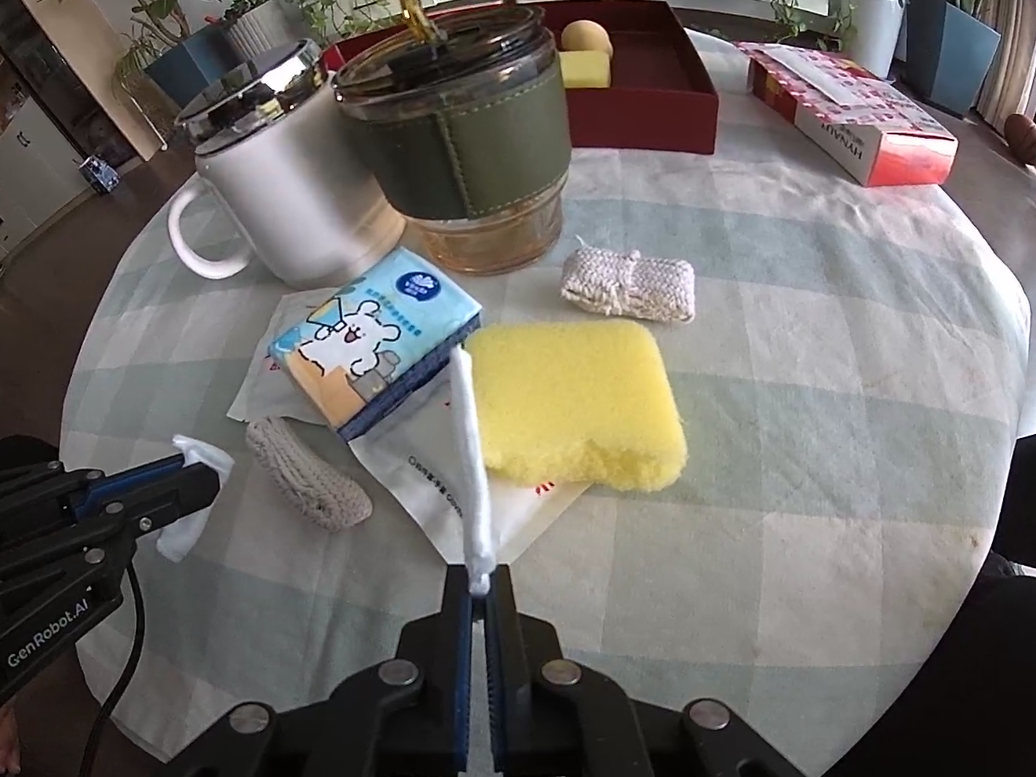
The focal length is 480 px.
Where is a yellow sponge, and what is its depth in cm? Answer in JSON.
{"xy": [570, 399], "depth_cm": 14.2}
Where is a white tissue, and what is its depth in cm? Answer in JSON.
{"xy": [178, 538], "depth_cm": 16.8}
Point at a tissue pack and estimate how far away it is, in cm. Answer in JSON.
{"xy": [387, 329], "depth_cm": 17.8}
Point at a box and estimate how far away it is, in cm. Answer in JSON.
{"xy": [662, 102], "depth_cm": 19.7}
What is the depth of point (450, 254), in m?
0.206
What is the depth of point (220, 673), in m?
0.168
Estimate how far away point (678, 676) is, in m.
0.133
